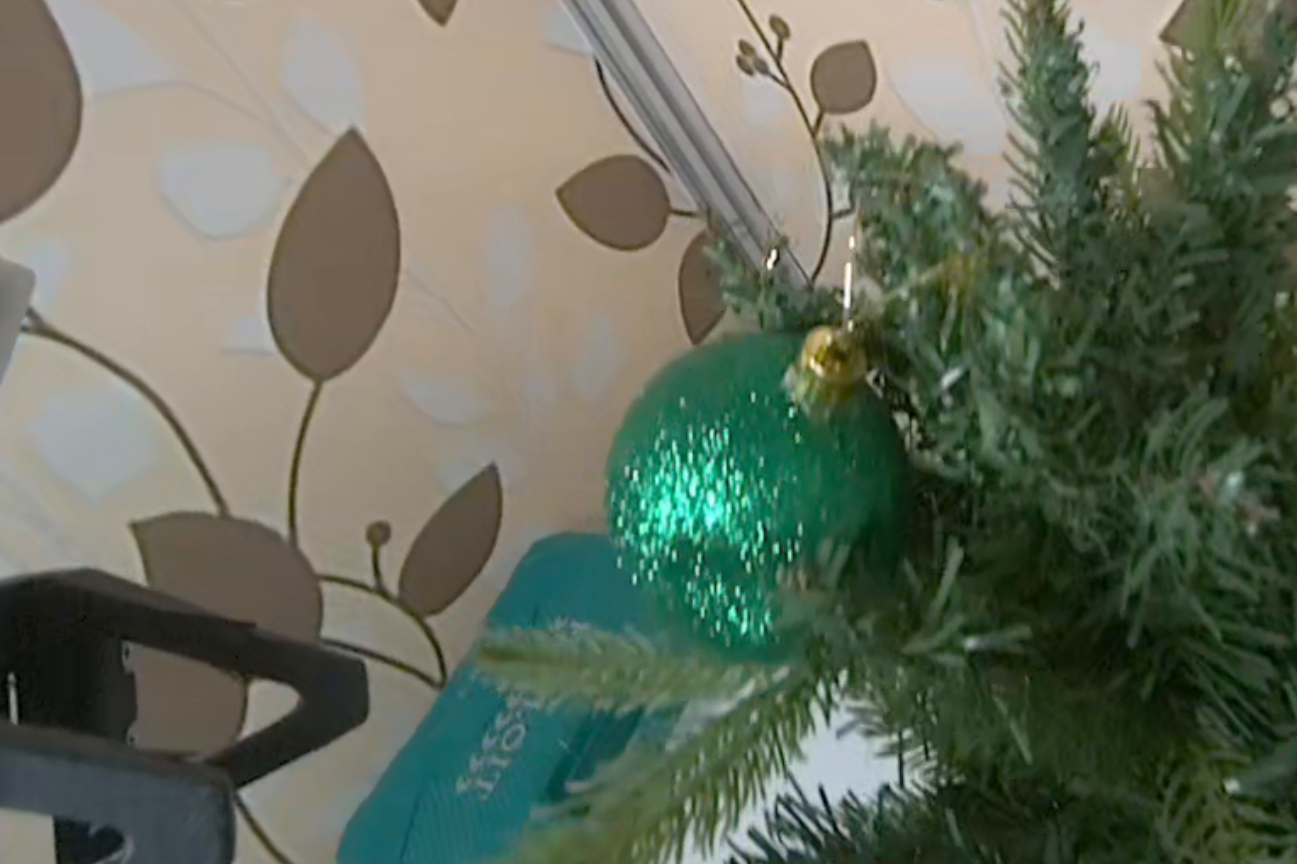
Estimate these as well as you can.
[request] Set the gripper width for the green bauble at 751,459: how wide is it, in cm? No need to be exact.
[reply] 5
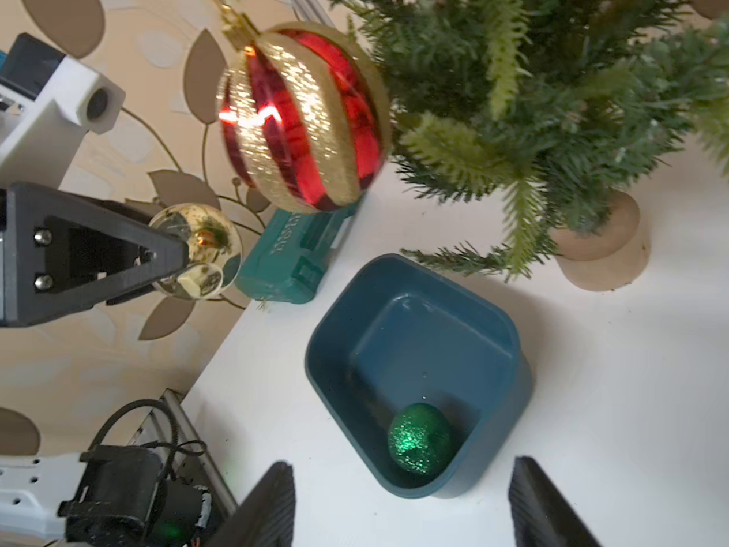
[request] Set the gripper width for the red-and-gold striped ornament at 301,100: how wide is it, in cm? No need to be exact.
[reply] 7
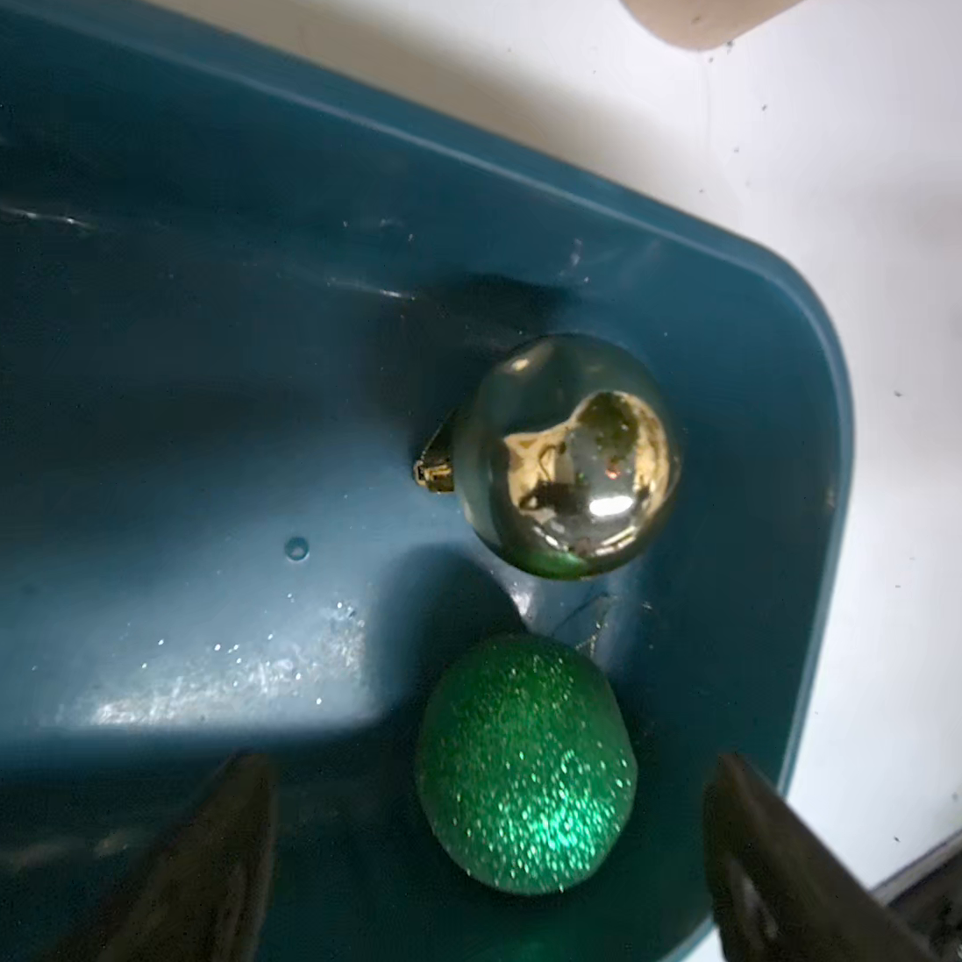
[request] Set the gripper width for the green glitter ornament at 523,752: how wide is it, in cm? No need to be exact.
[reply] 6
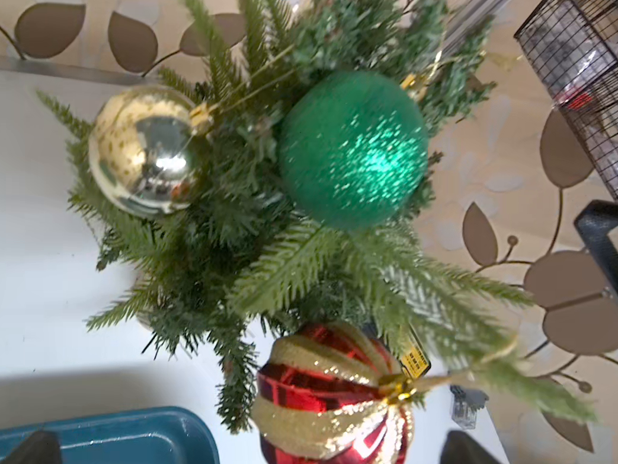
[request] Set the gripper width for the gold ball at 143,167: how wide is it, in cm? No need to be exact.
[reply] 4
